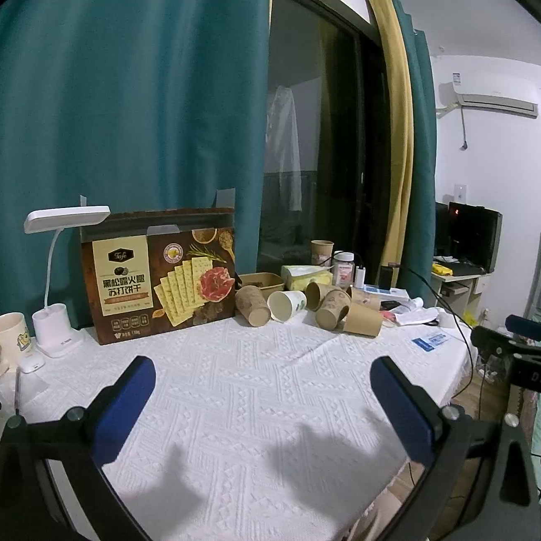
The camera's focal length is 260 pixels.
Between the brown paper cup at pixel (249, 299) and the white desk lamp, which has the larger pixel column number, counting from the image's left edge: the brown paper cup or the white desk lamp?
A) the brown paper cup
B) the white desk lamp
Answer: A
For someone behind the camera facing the same way, is the white desk lamp on their left-hand side?
A) yes
B) no
Answer: A
